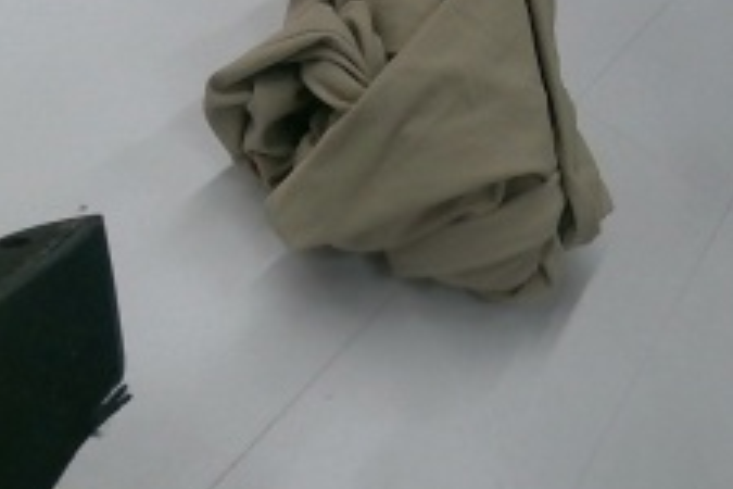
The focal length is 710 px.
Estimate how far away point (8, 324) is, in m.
0.067
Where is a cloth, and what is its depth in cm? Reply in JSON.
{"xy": [425, 109], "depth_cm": 21.4}
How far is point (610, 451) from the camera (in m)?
0.252
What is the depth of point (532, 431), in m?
0.248
